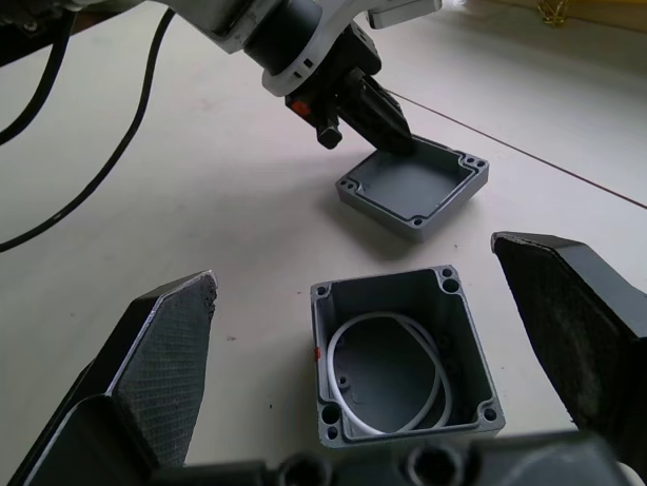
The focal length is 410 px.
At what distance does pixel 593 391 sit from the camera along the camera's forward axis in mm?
67

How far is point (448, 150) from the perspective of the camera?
26.7cm

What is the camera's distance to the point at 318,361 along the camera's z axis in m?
0.173

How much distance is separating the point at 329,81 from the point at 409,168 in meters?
0.079

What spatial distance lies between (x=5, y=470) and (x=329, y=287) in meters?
0.179

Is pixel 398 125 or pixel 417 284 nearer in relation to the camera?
pixel 417 284

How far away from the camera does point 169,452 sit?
6.9 centimetres

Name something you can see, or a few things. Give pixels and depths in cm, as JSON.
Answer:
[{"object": "box", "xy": [403, 355], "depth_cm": 20.1}]

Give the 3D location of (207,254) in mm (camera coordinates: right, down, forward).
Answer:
(-75, 8, 268)

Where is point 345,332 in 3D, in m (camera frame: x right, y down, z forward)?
(0.011, 0.045, 0.207)

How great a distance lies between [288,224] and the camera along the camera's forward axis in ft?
0.889

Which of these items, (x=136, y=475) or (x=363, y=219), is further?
(x=363, y=219)

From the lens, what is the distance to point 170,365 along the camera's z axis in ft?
0.250

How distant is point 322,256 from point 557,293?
18.2 cm

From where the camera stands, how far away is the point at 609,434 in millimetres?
65

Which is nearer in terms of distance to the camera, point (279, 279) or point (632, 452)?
point (632, 452)

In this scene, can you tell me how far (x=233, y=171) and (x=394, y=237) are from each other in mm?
134

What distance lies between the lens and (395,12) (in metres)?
0.237
